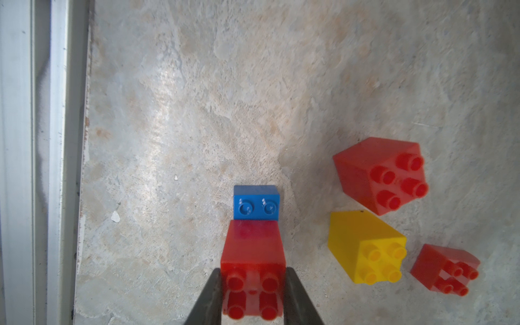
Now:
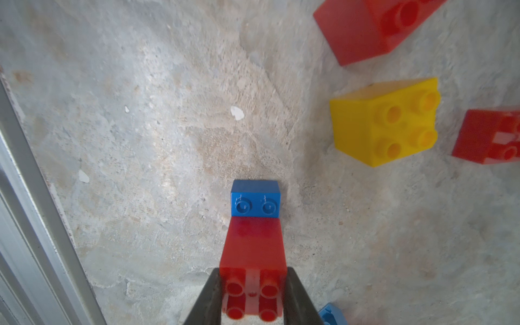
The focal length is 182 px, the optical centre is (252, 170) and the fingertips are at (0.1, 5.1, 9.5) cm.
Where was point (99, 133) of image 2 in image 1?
[145, 188]
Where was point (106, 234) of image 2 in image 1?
[112, 268]
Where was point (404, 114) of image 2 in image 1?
[383, 255]
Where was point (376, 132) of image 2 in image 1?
[362, 261]
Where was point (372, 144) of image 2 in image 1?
[357, 267]
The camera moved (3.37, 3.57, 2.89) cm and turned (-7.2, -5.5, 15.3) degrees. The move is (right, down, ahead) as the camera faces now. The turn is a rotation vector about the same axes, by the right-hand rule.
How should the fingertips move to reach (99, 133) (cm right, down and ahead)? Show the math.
In image 1: (145, 188)
Lens distortion: small
Without the rotation = (145, 188) rotated by (7.2, 5.5, -15.3) degrees = (173, 189)
Parallax in x = 173 - 99 = 74 px
Pixels from centre = 173 - 252 = -79 px
Depth = (focal length * move right - pixels from centre * move ahead) / parallax = (182 * 3.37 - (-79) * 2.89) / 74 = (613.34 - (-228.31)) / 74 = 841.65 / 74 = 11.4 cm
Right of the camera = (x - centre x) * depth / focal length = (99 - 252) * 11.4 / 182 = -9.6 cm
Down from the camera = (y - centre y) * depth / focal length = (133 - 170) * 11.4 / 182 = -2.3 cm
From the fingertips = (right, down, depth) - fingertips = (-9.6, -2.3, 11.4) - (0.1, 5.1, 9.5) = (-9.7, -7.4, 1.9) cm
Is that point where the fingertips would close? no
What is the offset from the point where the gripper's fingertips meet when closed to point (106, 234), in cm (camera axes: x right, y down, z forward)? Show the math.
In image 1: (112, 268)
Lens distortion: small
Without the rotation = (112, 268) rotated by (7.2, 5.5, -15.3) degrees = (169, 263)
Parallax in x = 169 - 106 = 63 px
Pixels from centre = 169 - 252 = -83 px
Depth = (focal length * move right - pixels from centre * move ahead) / parallax = (182 * 3.37 - (-83) * 2.89) / 63 = (613.34 - (-239.87)) / 63 = 853.21 / 63 = 13.5 cm
Right of the camera: about -10.9 cm
Down from the camera: about 4.4 cm
From the fingertips = (right, down, depth) - fingertips = (-10.9, 4.4, 13.5) - (0.1, 5.1, 9.5) = (-11.0, -0.7, 4.0) cm
Is that point where the fingertips would close? no
